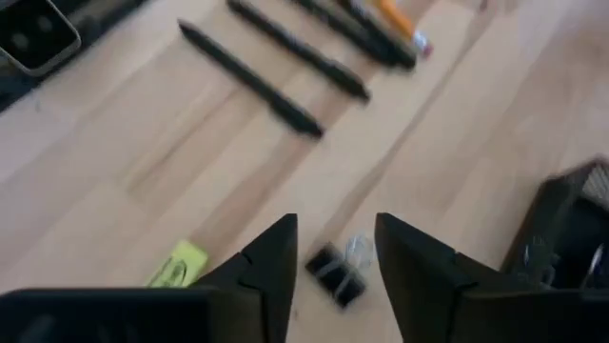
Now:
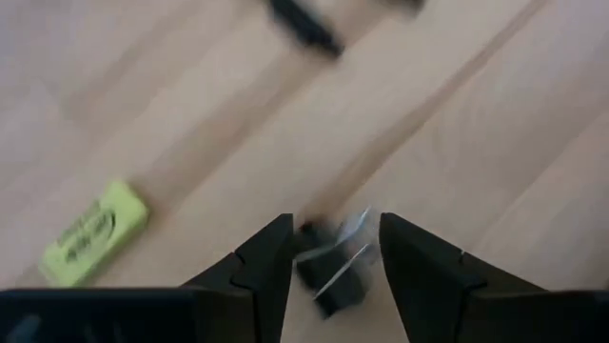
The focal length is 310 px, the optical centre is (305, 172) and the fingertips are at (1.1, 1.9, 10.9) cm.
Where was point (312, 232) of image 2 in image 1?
[322, 254]
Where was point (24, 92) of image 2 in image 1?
[91, 184]
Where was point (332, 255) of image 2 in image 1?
[340, 268]
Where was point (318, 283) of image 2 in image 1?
[335, 287]
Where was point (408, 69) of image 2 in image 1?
[367, 141]
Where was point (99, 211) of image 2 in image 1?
[173, 263]
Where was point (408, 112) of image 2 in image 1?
[370, 170]
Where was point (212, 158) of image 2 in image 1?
[245, 216]
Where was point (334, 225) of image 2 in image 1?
[336, 249]
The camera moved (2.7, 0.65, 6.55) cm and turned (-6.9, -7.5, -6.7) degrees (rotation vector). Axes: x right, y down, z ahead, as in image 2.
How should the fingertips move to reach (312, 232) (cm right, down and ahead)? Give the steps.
Match in image 1: (322, 254)
Lens distortion: small
Without the rotation = (322, 254) rotated by (6.9, 7.5, 6.7) degrees = (355, 220)
Disparity in x = 355 - 312 = 43 px
Pixels from centre = 355 - 305 = 50 px
Depth = (focal length · move right - pixels from centre · move ahead) / disparity = (310 · 2.7 - 50 · 6.55) / 43 = (837 - 327.5) / 43 = 509.5 / 43 = 11.8 cm
Right of the camera = (x - centre x) · depth / focal length = (312 - 305) · 11.8 / 310 = 0.3 cm
Down from the camera = (y - centre y) · depth / focal length = (232 - 172) · 11.8 / 310 = 2.3 cm
From the fingertips = (right, down, depth) - fingertips = (0.3, 2.3, 11.8) - (1.1, 1.9, 10.9) = (-0.8, 0.4, 0.9) cm
Between the fingers? maybe
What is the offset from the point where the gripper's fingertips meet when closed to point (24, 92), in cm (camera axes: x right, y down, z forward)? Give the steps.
Match in image 1: (91, 184)
Lens distortion: small
Without the rotation = (91, 184) rotated by (6.9, 7.5, 6.7) degrees = (147, 126)
Disparity in x = 147 - 24 = 123 px
Pixels from centre = 147 - 305 = -158 px
Depth = (focal length · move right - pixels from centre · move ahead) / disparity = (310 · 2.7 - (-158) · 6.55) / 123 = (837 - (-1034.9)) / 123 = 1871.9 / 123 = 15.2 cm
Right of the camera ≈ -14.0 cm
Down from the camera ≈ -4.0 cm
From the fingertips = (right, down, depth) - fingertips = (-14.0, -4.0, 15.2) - (1.1, 1.9, 10.9) = (-15.1, -5.9, 4.3) cm
Between the fingers? no
